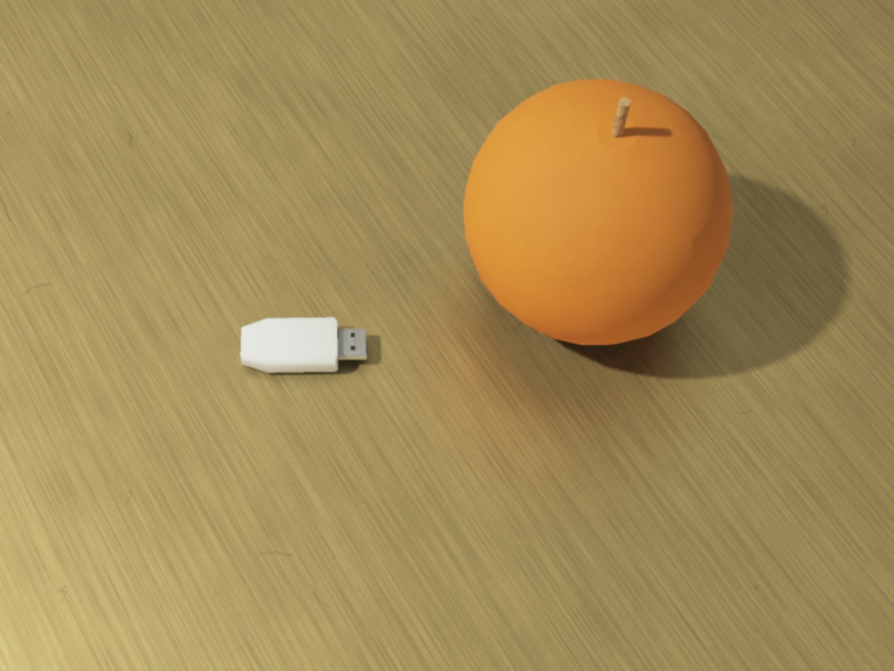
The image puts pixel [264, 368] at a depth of 32.2cm.
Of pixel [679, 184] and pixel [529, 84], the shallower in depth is pixel [679, 184].
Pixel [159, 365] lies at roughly 32.4cm from the camera.
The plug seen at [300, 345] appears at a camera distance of 32.2cm.
